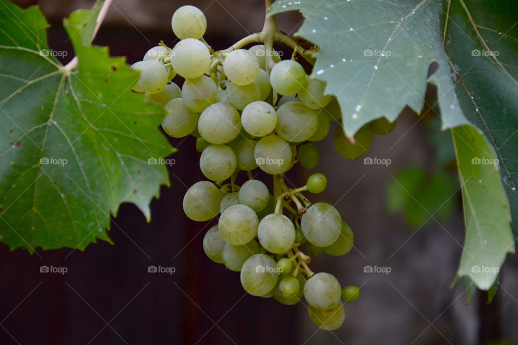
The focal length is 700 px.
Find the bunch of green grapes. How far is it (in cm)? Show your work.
Position in the image: (251, 140)
Edge pixels: (186, 6), (333, 328)
Apparent size = sqrt((333 - 186)**2 + (328 - 6)**2) = 354 px
Actual size ~ 16.4 cm
Distance = focal length * actual size / apparent size = 700 * 16.4 / 354 = 32.4 cm
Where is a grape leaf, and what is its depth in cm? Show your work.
Position in the image: (481, 210)
Edge pixels: (473, 127), (489, 287)
Apparent size = sqrt((489 - 473)**2 + (287 - 127)**2) = 161 px
Actual size ~ 6.4 cm
Distance = focal length * actual size / apparent size = 700 * 6.4 / 161 = 27.8 cm
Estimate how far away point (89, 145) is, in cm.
31.8
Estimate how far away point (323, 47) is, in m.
0.29
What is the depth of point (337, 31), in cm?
30.0
